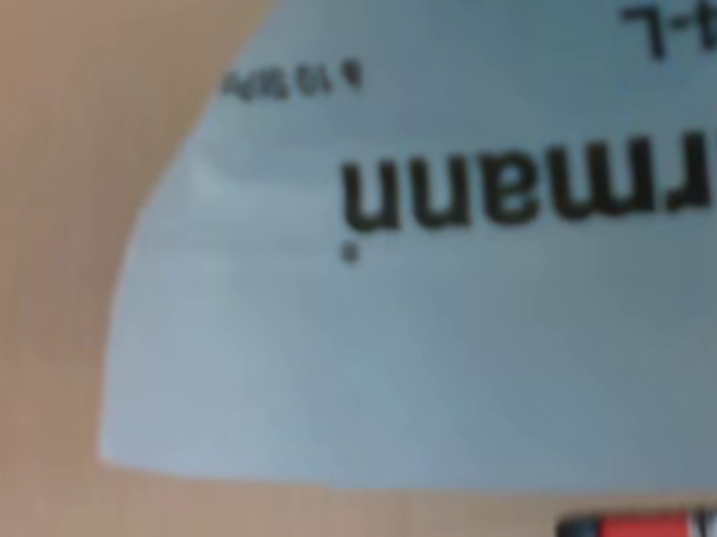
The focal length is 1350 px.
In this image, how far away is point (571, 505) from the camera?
207 millimetres

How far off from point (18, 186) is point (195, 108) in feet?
0.110

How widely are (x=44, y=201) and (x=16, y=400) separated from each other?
3.5 centimetres

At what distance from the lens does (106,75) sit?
248 millimetres

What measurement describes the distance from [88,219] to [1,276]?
1.7 cm

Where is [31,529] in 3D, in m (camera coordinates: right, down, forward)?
(-0.050, 0.040, 0.220)

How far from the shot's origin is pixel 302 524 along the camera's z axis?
214 millimetres

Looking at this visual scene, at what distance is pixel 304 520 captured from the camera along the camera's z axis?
214 mm

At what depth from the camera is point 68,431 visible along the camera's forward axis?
0.226 metres

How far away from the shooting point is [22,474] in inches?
8.85

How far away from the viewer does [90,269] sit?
9.25 inches

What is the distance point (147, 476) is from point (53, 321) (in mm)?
32

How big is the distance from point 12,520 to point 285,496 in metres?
0.043

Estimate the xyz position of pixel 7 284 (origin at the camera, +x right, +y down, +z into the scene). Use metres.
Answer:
(-0.059, 0.002, 0.236)

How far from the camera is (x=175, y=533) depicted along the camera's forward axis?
21.6 centimetres

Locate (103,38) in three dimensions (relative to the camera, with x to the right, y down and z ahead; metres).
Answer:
(-0.046, -0.042, 0.251)

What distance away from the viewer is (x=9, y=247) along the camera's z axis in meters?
0.239
